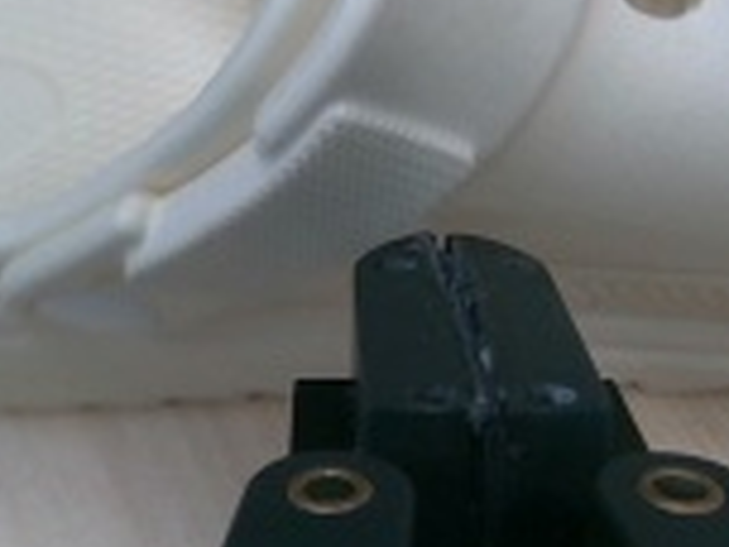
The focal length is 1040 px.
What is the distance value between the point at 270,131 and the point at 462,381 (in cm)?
3.3

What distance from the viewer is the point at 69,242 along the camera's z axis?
12.3cm

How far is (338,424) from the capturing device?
0.091 m

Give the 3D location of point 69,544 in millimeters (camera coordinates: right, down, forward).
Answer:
(-51, 46, 178)

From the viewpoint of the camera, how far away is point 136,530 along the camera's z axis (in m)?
0.175

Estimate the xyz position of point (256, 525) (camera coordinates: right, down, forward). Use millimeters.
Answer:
(-7, 17, 68)

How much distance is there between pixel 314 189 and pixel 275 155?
0.012 metres

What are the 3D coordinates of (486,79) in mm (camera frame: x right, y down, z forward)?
(11, -18, 95)

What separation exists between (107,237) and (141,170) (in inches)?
0.41

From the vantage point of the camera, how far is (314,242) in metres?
0.098

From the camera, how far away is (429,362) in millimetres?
83

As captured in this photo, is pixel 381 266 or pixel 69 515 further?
pixel 69 515

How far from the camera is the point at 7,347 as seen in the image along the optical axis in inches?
5.98

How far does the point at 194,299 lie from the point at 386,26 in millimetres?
47

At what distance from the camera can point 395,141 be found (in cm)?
9.7

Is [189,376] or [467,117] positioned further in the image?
[189,376]

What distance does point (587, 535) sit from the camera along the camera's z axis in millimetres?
75

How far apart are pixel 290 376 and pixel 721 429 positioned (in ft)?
0.215

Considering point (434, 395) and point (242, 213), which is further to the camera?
point (242, 213)

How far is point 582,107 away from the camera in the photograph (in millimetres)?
100

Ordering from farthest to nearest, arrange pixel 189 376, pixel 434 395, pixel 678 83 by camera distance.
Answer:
pixel 189 376, pixel 678 83, pixel 434 395

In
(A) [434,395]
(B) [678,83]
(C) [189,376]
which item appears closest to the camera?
(A) [434,395]

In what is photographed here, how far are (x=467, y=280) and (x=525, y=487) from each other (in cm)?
2.2
